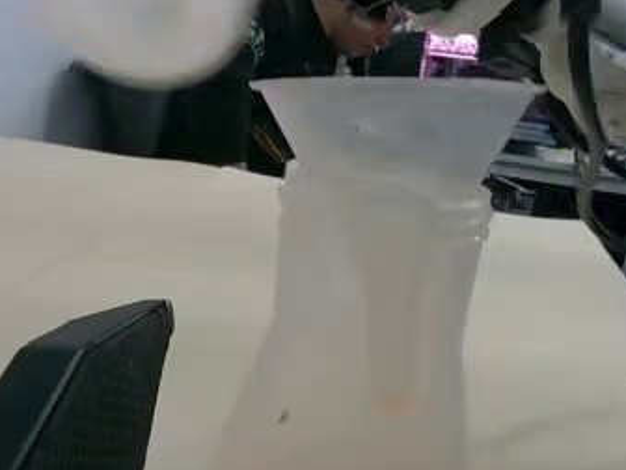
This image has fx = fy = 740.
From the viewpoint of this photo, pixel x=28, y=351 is 77 millimetres away.
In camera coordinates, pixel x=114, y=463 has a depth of 78 millimetres.
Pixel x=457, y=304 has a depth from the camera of 155 millimetres.
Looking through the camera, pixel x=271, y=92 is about 141 millimetres away.
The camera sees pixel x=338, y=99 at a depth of 137 millimetres.
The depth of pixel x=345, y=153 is 140 millimetres.
